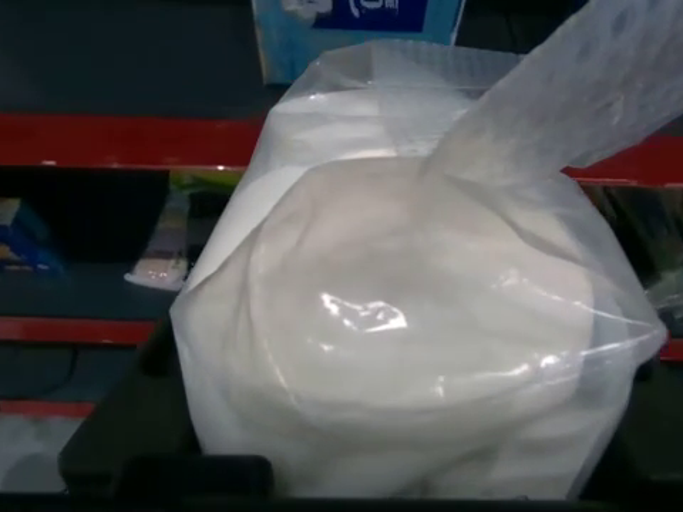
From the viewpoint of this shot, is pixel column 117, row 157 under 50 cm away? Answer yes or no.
yes
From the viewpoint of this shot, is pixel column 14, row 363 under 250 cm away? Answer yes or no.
yes
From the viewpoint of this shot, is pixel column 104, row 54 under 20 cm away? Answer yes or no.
no
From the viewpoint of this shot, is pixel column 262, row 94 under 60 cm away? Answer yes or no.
yes
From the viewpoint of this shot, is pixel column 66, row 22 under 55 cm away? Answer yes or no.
yes
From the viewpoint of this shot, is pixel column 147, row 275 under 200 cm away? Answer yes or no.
yes
